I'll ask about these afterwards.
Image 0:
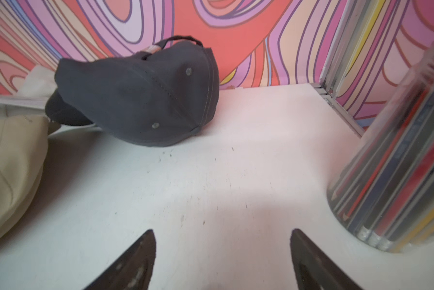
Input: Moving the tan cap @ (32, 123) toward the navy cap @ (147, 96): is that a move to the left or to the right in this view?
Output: Right.
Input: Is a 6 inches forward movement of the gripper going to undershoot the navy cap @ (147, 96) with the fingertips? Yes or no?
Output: No.
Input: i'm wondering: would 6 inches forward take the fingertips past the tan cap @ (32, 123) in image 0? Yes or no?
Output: Yes.
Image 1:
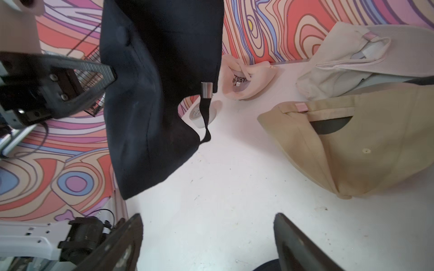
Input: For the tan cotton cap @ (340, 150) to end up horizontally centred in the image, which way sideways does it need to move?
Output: Left.
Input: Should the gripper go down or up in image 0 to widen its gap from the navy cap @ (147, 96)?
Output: Down.
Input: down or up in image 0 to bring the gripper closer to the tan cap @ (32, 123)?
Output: Up.
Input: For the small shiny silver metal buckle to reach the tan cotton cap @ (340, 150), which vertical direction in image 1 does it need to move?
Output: Down.
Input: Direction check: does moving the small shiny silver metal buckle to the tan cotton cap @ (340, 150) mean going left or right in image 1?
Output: Right.
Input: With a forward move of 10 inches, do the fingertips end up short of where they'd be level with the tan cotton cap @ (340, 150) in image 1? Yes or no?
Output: No.
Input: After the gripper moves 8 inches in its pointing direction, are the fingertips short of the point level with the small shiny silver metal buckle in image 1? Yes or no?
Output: No.
